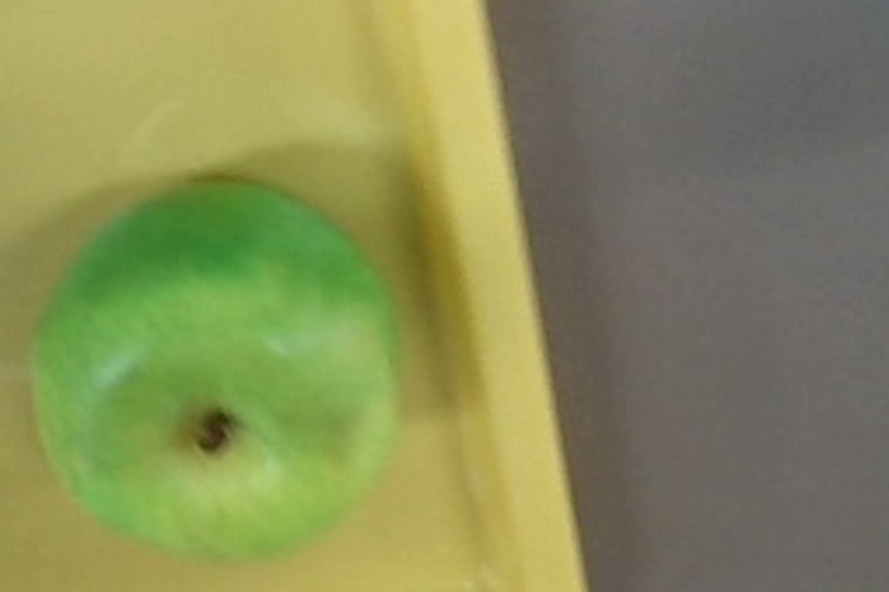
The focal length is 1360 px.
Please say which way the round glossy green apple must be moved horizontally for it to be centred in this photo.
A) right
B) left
A
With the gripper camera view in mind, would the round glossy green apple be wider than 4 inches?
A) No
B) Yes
A
